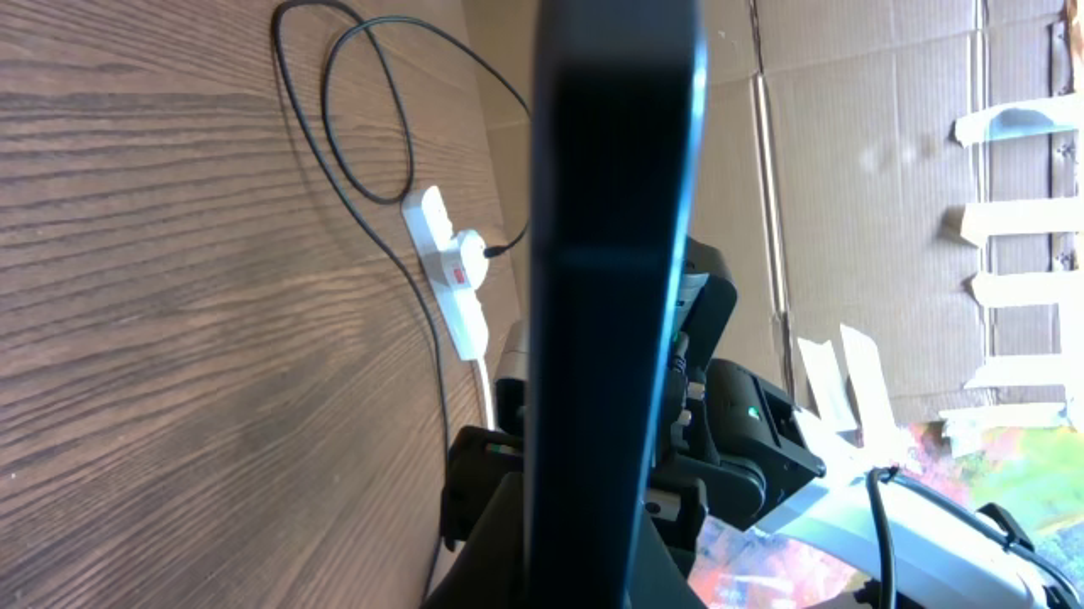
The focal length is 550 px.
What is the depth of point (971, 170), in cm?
82.5
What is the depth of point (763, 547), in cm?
107.5
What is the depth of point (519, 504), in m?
0.08
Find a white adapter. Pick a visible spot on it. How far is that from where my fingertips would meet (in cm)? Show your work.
Where the fingertips would meet: at (537, 500), depth ≈ 9.5 cm
White adapter: at (449, 252), depth ≈ 56.9 cm
Ahead = object depth - fingertip depth = 56.9 - 9.5 = 47.4 cm
Right of the fingertips ≈ -9.5 cm
Down from the fingertips ≈ -8.9 cm
Straight-line distance = √(ahead² + right² + down²) = √(47.4² + (-9.5)² + (-8.9)²) = 49.2 cm
